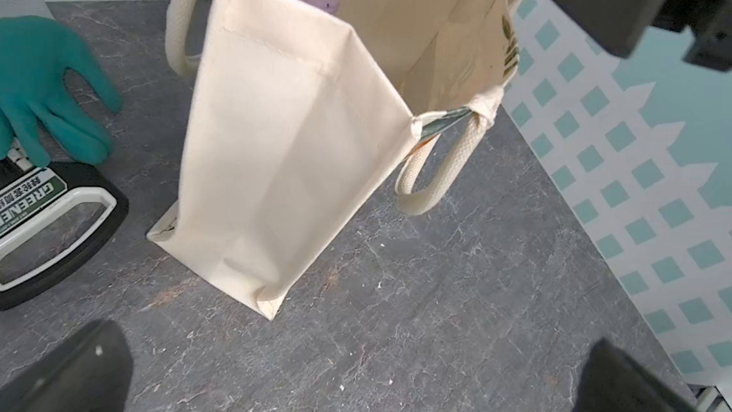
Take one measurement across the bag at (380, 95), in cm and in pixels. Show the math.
Physical size ≈ 15.3 cm
Opposite edges: (195, 80), (497, 106)
Apparent size = √((497 - 195)² + (106 - 80)²) = 303 px
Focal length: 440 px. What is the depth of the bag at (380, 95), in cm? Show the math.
Distance = focal length · physical size / apparent size = 440 · 15.3 / 303 = 22.2 cm
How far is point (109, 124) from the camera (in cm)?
42.1
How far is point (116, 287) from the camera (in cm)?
35.6
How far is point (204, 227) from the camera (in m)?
0.324
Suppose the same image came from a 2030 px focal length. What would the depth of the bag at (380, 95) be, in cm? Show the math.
Distance = focal length · physical size / apparent size = 2030 · 15.3 / 303 = 102.5 cm
